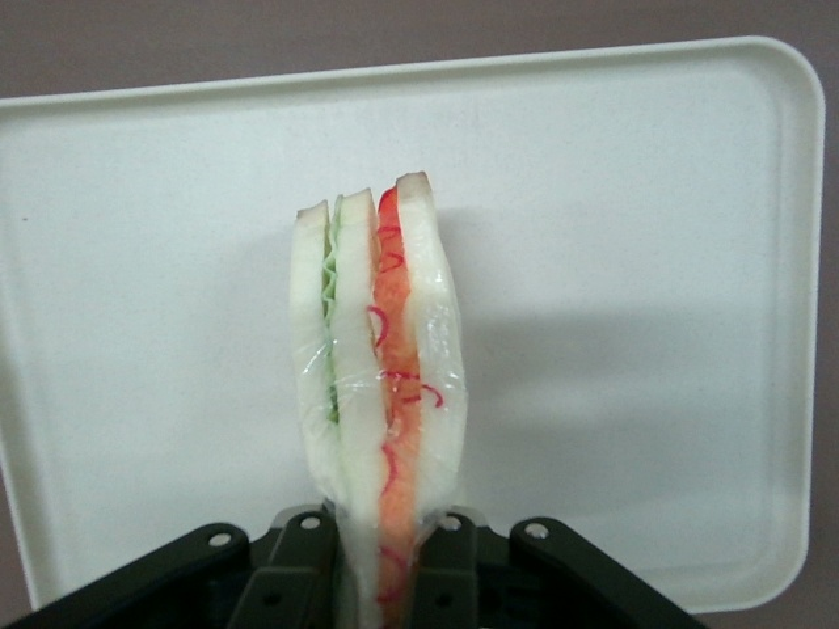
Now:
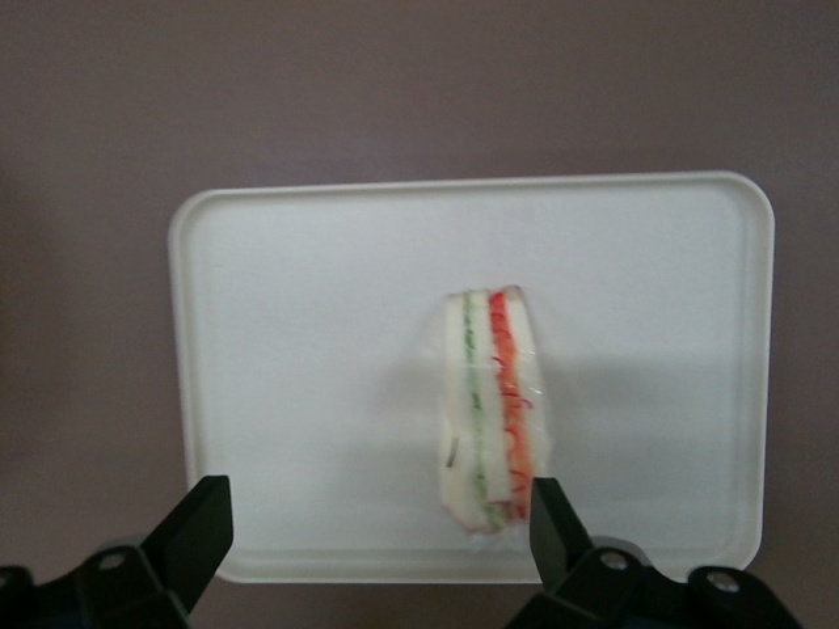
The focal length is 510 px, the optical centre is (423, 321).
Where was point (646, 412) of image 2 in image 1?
[650, 389]
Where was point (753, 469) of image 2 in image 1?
[793, 457]
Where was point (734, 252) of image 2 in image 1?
[765, 156]
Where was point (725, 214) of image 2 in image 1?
[752, 101]
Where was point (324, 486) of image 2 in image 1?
[214, 519]
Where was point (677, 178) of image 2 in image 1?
[682, 51]
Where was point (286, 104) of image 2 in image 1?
out of view
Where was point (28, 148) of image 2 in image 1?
out of view
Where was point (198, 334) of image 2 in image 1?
[8, 320]
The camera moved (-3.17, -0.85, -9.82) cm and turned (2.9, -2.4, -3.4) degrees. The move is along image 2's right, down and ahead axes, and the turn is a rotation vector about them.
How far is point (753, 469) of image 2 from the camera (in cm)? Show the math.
Same point in image 1: (793, 457)
Lens distortion: small
Corrected for the turn = (793, 457) rotated by (-2.9, 2.4, 3.4) degrees = (823, 514)
Shift in x = 823 − 753 = 70 px
Pixels from centre = 823 − 423 = 400 px
Depth = (focal length × move right − pixels from centre × move ahead) ÷ shift = (510 × (-3.17) − 400 × (-9.82)) ÷ 70 = (-1616.7 − (-3928)) ÷ 70 = 2311.3 ÷ 70 = 33.0 cm
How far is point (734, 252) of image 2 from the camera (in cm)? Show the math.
Same point in image 1: (765, 156)
Lens distortion: small
Corrected for the turn = (765, 156) rotated by (-2.9, 2.4, 3.4) degrees = (800, 201)
Shift in x = 800 − 734 = 66 px
Pixels from centre = 800 − 423 = 377 px
Depth = (focal length × move right − pixels from centre × move ahead) ÷ shift = (510 × (-3.17) − 377 × (-9.82)) ÷ 66 = (-1616.7 − (-3702.14)) ÷ 66 = 2085.44 ÷ 66 = 31.6 cm
